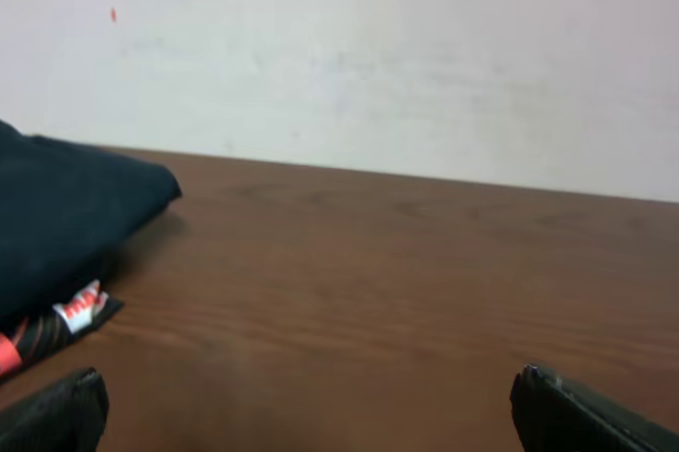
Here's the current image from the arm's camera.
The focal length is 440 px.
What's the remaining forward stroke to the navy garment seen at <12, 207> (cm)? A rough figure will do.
About 19 cm.
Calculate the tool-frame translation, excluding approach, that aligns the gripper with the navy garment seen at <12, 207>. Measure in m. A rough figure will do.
0.19 m left, 0.03 m down.
